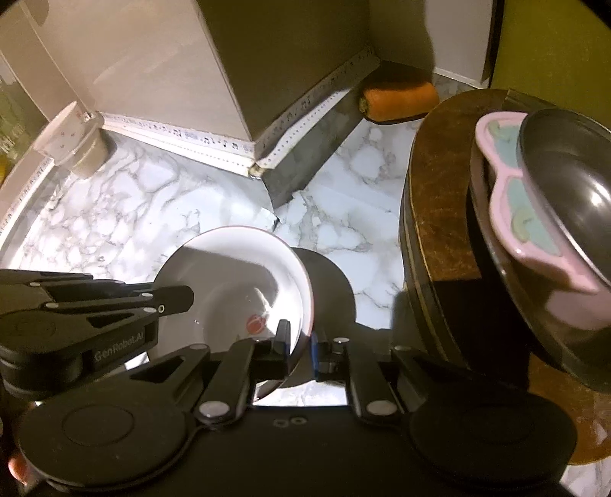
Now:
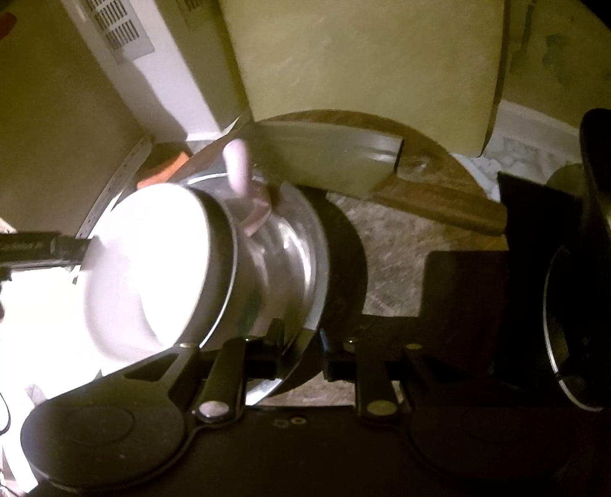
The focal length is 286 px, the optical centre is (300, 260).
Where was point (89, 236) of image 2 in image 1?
[297, 125]
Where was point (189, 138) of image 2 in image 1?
[437, 71]
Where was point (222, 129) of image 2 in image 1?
[482, 79]
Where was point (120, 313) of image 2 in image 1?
out of view
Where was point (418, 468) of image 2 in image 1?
on the gripper
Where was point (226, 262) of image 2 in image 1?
out of view
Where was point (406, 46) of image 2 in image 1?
out of view
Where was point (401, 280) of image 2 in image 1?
out of view
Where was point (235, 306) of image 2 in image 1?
out of view
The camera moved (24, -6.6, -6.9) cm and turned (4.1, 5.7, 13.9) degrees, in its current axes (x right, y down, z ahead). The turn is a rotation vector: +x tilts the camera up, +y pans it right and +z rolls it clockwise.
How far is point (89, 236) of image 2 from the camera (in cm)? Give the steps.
Same point in image 1: (297, 125)
Lens distortion: too large to triangulate
Estimated depth ≈ 31.8 cm
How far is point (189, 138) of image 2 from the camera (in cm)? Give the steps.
Same point in image 1: (437, 71)
Lens distortion: too large to triangulate
Estimated depth ≈ 36.1 cm
